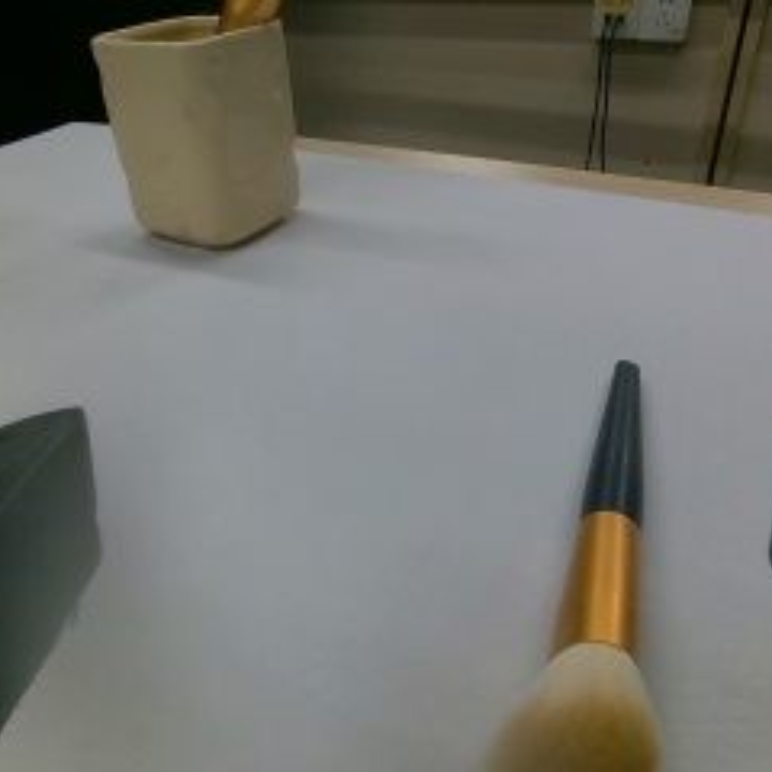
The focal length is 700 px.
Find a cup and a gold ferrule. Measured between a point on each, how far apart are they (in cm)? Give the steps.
Cup: pixel (191, 82), depth ≈ 33.7 cm
Gold ferrule: pixel (599, 606), depth ≈ 16.4 cm
Offset across the image ≈ 24.3 cm
Depth offset = 33.7 - 16.4 = 17.3 cm
Total distance = √(offset across the image² + depth offset²) = √(24.3² + 17.3²) = 29.8 cm
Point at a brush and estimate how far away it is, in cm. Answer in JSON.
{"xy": [580, 728], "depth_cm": 13.4}
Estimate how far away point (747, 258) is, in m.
0.346
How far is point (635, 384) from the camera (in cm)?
25.0
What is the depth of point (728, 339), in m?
0.286
